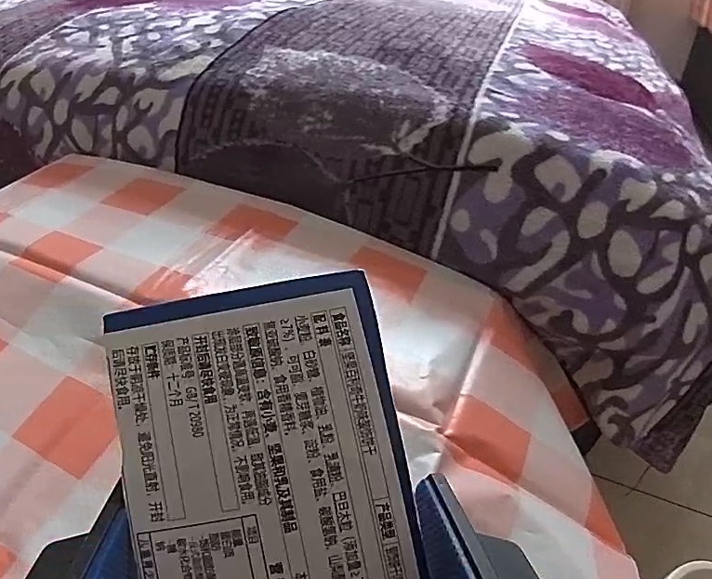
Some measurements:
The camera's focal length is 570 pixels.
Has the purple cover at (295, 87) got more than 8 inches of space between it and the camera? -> yes
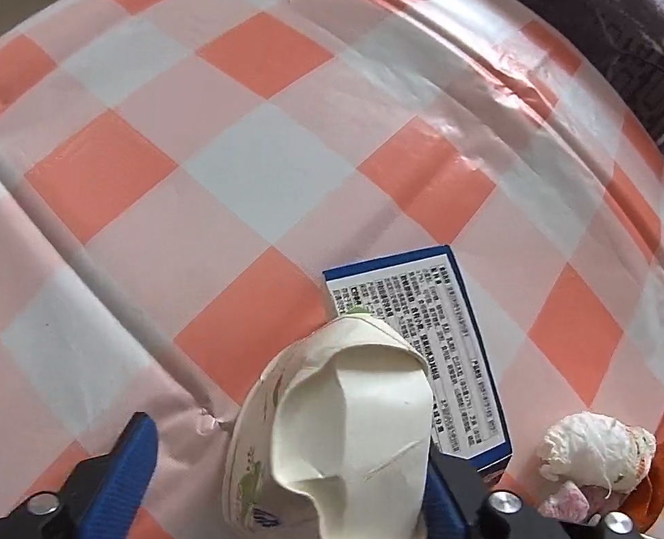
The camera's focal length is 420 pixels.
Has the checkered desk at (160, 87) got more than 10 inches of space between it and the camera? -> no
